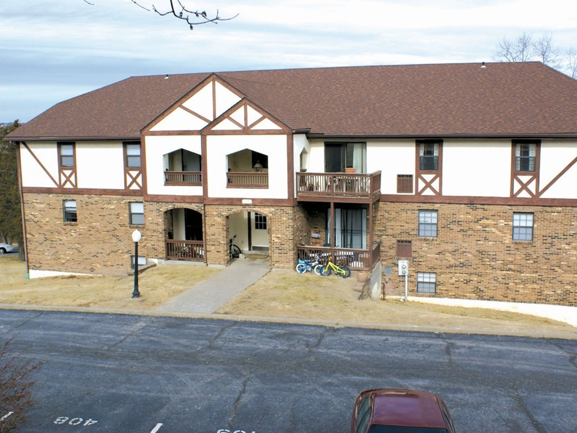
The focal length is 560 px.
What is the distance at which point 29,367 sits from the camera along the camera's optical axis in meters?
13.8

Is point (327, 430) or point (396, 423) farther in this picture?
point (327, 430)

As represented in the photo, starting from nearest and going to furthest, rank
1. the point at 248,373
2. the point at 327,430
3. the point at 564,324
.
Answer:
the point at 327,430, the point at 248,373, the point at 564,324

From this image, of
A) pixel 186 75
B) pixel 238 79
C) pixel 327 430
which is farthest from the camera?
pixel 186 75

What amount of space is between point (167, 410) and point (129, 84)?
24547 millimetres

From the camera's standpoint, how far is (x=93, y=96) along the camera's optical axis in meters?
31.2

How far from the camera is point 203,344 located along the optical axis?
591 inches

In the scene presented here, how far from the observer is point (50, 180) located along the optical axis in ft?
90.8

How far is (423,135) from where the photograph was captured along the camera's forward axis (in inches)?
887

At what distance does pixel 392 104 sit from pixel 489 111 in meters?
4.25

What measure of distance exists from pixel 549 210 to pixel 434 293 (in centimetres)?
574

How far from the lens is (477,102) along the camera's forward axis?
2403cm

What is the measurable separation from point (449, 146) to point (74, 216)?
18.1 meters

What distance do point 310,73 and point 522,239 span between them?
1398 cm

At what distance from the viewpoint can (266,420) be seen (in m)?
10.9

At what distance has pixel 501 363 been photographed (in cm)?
1345

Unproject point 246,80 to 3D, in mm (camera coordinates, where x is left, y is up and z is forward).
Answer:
(2057, 6629, 27225)

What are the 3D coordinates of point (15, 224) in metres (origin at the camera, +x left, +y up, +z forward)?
(20.83, -0.63, 43.10)

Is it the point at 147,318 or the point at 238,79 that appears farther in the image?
the point at 238,79

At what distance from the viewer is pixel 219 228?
2399 centimetres

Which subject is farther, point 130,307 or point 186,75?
point 186,75

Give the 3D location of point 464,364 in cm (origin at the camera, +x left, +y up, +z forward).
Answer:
(-427, -358, 1342)

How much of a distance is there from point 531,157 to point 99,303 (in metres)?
17.1
